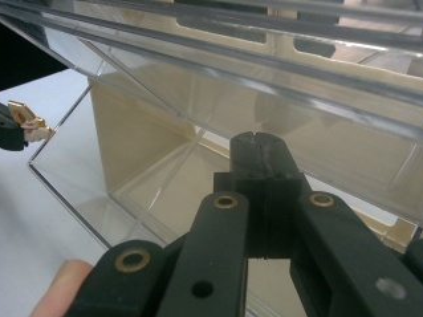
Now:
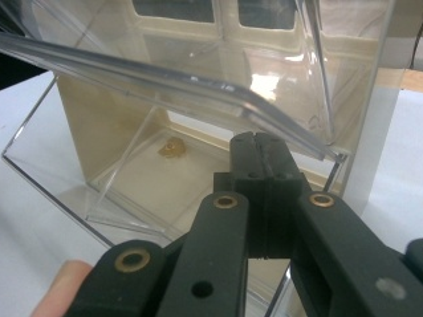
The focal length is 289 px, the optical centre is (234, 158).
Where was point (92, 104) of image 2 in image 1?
[121, 114]
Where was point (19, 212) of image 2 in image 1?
[37, 219]
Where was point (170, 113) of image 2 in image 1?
[197, 125]
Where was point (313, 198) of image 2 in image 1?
on the gripper
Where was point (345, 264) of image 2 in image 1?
on the gripper
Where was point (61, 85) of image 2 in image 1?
[93, 94]
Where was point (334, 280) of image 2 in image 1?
on the gripper
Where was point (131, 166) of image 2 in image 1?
[155, 179]
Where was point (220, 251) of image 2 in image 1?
on the gripper
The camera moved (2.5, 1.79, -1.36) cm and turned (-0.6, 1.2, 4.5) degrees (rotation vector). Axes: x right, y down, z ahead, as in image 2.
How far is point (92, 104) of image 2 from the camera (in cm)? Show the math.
Same point in image 1: (121, 114)
Lens distortion: small
Without the rotation = (121, 114) rotated by (0.6, -1.2, -4.5) degrees = (111, 120)
Disparity in x = 111 - 92 = 19 px
Pixels from centre = 111 - 234 = -123 px
Depth = (focal length * move right - pixels from centre * move ahead) / disparity = (289 * 2.5 - (-123) * (-1.36)) / 19 = (722.5 - 167.28) / 19 = 555.22 / 19 = 29.2 cm
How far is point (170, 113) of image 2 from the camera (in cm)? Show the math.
Same point in image 1: (197, 125)
Lens distortion: small
Without the rotation = (197, 125) rotated by (0.6, -1.2, -4.5) degrees = (188, 125)
Disparity in x = 188 - 170 = 18 px
Pixels from centre = 188 - 234 = -46 px
Depth = (focal length * move right - pixels from centre * move ahead) / disparity = (289 * 2.5 - (-46) * (-1.36)) / 18 = (722.5 - 62.56) / 18 = 659.94 / 18 = 36.7 cm
